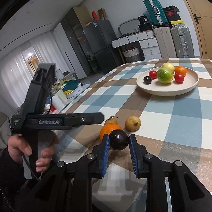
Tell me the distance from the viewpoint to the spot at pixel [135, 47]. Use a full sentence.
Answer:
The spot at pixel [135, 47] appears at a camera distance of 188.5cm.
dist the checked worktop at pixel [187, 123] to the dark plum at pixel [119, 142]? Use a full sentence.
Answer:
distance from the checked worktop at pixel [187, 123] to the dark plum at pixel [119, 142] is roughly 13.6cm
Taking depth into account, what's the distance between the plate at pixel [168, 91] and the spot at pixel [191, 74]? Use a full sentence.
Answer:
The spot at pixel [191, 74] lies at a distance from the plate at pixel [168, 91] of about 16.1cm.
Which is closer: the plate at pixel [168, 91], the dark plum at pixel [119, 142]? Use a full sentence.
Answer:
In this photo, of the plate at pixel [168, 91] and the dark plum at pixel [119, 142], the one closer to the camera is the dark plum.
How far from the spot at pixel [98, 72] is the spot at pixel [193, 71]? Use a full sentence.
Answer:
From the spot at pixel [193, 71] to the spot at pixel [98, 72] it is 305.3cm.
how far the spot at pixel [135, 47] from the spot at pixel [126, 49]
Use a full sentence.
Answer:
The spot at pixel [135, 47] and the spot at pixel [126, 49] are 27.9cm apart.
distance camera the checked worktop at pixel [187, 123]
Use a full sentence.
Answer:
Along the camera's viewing axis, the checked worktop at pixel [187, 123] is 13.8cm out.
